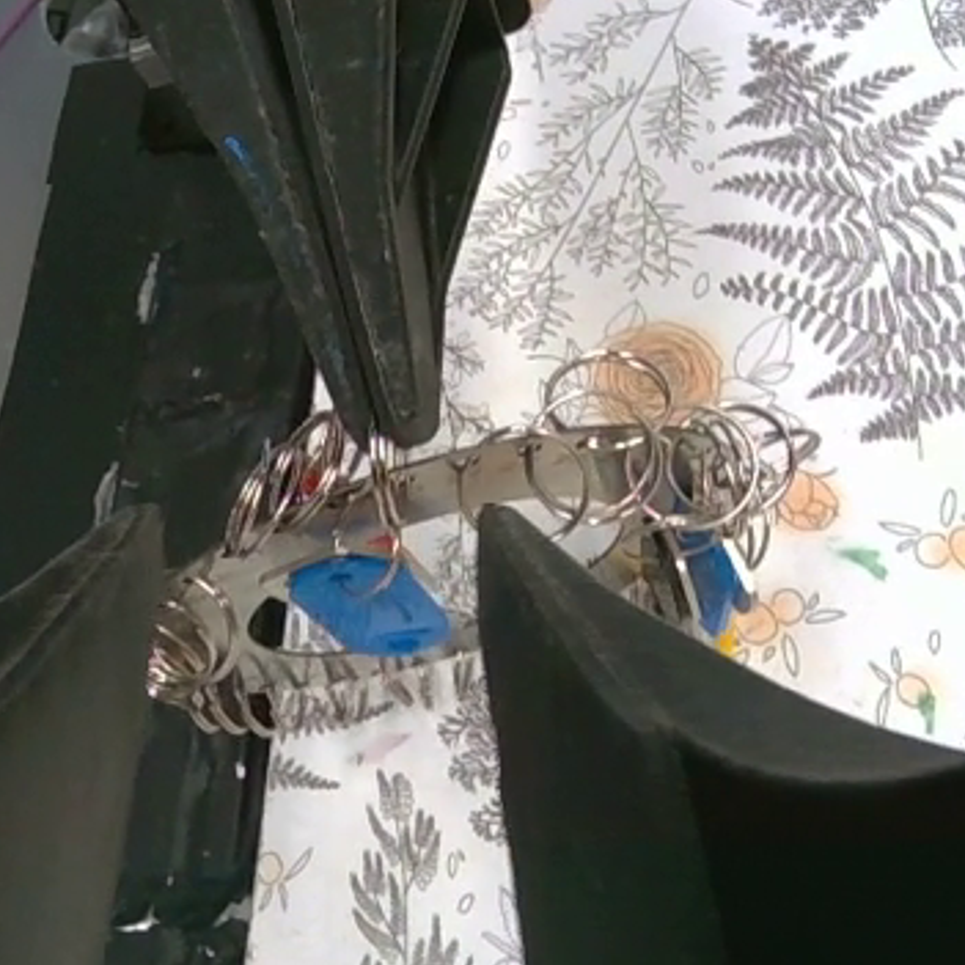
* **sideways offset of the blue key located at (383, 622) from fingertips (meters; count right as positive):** 0.012
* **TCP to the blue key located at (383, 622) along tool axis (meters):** 0.012
